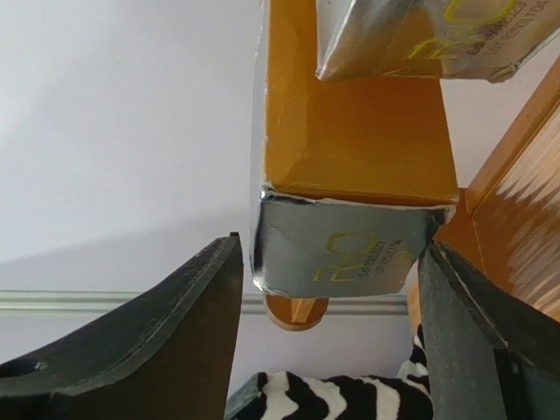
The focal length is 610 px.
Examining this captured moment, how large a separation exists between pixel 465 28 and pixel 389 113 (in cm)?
2.8

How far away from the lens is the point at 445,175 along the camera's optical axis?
0.12 m

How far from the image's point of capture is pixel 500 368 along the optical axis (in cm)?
7.2

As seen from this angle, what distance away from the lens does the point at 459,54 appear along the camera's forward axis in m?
0.11

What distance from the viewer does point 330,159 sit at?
0.12 metres

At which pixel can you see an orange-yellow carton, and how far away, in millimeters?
[350,142], 120 millimeters

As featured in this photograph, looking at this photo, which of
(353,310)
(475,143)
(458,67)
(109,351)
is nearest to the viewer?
(109,351)

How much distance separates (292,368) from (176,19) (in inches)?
28.90

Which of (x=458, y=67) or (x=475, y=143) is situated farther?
(x=475, y=143)

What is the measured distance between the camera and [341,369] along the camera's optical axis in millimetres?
1098

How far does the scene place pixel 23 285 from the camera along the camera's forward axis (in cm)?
105.8

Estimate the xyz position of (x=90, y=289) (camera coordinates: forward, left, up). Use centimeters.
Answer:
(107.3, 31.9, -13.3)

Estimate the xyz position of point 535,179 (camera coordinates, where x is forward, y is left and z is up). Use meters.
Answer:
(0.404, -0.176, 0.021)

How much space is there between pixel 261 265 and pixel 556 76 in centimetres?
26.0

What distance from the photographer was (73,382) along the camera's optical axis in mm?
64

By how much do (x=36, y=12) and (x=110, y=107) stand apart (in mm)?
130

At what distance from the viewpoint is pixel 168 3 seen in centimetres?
50.1

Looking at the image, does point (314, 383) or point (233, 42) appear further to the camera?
point (314, 383)
